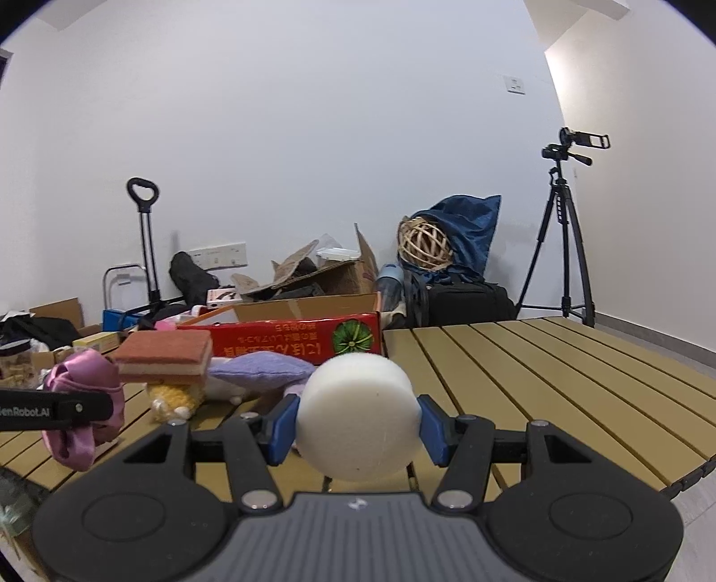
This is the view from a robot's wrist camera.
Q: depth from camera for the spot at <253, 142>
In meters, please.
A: Around 1.11 m.
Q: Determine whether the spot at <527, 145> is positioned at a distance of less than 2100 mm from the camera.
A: Yes.
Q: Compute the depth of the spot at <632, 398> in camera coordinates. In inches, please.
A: Around 10 in.
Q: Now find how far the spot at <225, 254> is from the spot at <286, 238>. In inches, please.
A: Around 10 in.
